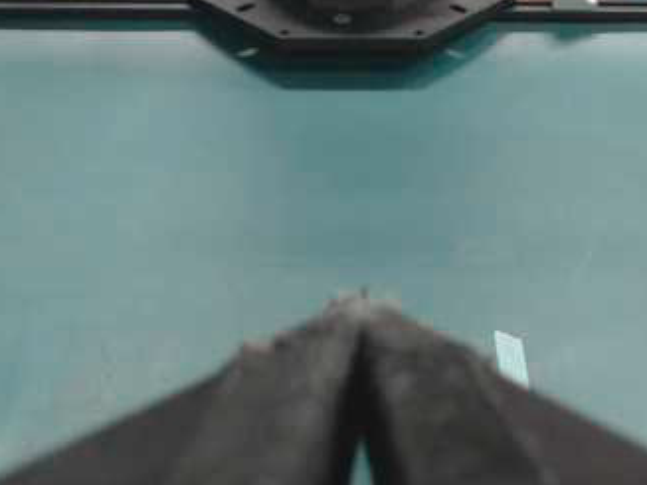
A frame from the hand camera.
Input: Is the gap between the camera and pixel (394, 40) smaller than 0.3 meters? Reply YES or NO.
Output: NO
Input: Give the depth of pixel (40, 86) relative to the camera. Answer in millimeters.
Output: 684
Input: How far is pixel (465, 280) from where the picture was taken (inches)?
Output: 21.5
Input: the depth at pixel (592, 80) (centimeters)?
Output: 68.7
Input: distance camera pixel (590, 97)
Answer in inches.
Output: 26.5
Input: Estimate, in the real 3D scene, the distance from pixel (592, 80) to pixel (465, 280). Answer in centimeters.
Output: 19.5
